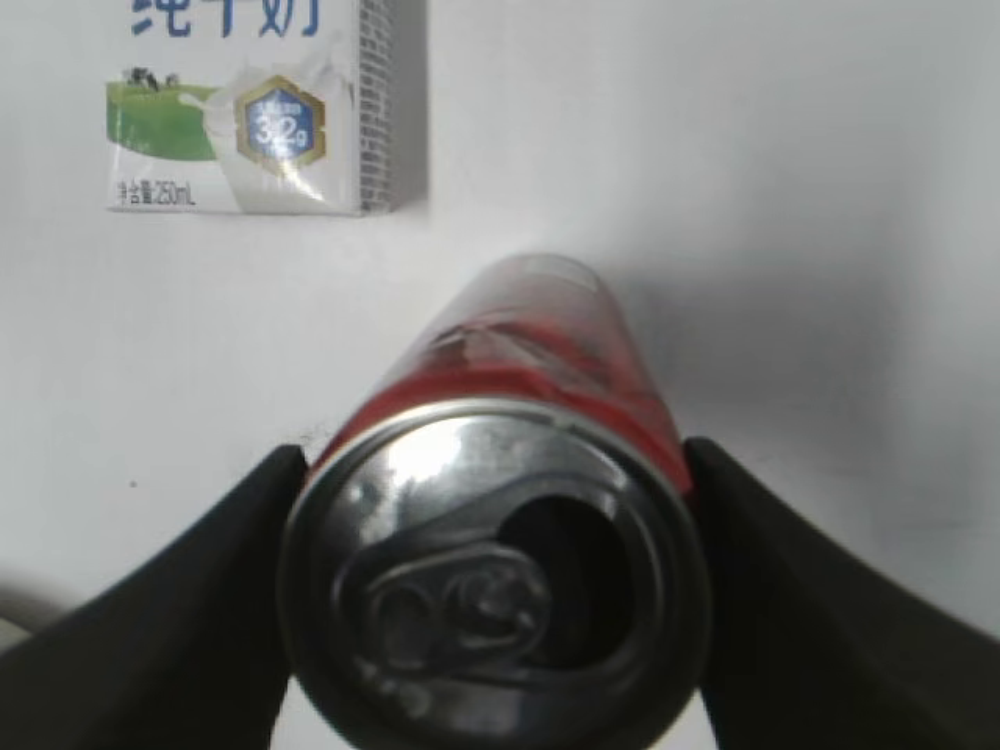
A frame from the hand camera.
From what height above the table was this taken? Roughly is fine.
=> The camera is at 9 inches.
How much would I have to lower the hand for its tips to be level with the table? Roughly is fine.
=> The drop is 5 inches.
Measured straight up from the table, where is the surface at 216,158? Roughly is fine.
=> Its height is 2 inches.
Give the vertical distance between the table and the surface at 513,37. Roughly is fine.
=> It's 0 inches up.
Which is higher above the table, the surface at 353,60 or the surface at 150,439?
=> It's the surface at 353,60.
